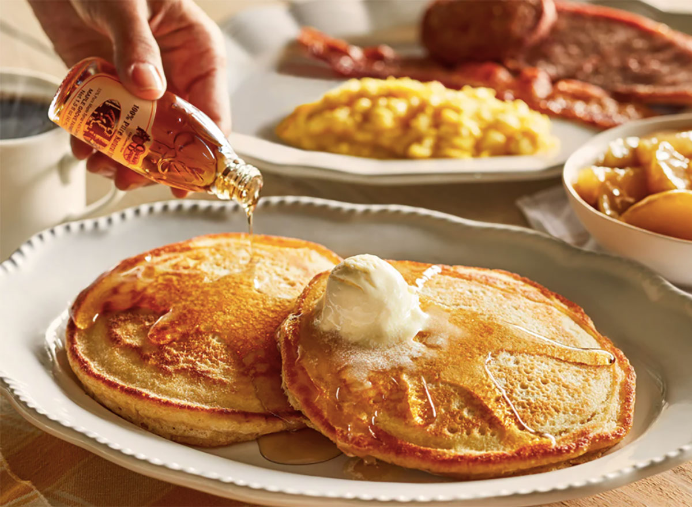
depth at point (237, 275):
47.7 cm
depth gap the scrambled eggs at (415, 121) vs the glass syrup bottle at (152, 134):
16.6 cm
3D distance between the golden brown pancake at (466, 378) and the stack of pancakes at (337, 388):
5.0 cm
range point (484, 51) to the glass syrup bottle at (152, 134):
36.0 cm
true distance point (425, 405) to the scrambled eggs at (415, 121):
25.0 cm
